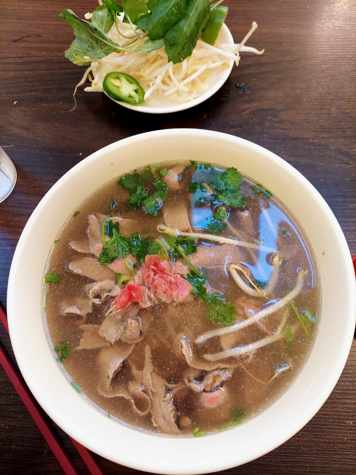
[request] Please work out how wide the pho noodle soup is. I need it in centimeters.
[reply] 18.3
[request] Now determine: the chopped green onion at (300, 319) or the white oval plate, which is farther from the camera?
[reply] white oval plate
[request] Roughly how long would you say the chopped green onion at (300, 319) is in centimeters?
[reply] 2.7
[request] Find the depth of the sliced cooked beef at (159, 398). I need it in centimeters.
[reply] 27.3
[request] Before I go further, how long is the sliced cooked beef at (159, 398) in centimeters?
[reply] 5.7
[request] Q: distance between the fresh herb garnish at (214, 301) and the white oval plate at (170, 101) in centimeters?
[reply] 16.7
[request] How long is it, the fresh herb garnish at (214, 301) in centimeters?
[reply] 4.5
